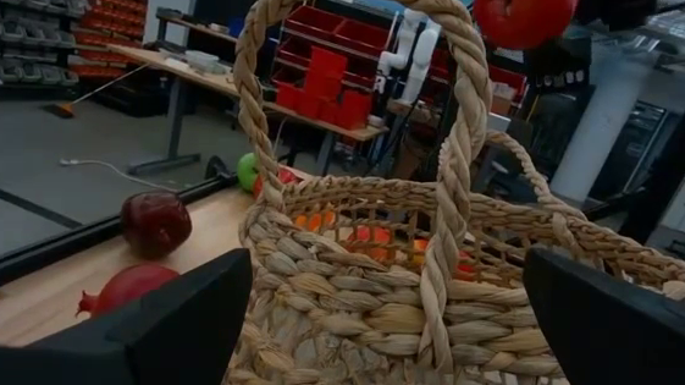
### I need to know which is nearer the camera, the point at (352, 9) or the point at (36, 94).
The point at (36, 94).

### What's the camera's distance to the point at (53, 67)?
Approx. 3.98 m.

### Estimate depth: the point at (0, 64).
Approx. 3.59 m.

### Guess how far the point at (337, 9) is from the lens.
Approx. 4.72 m.

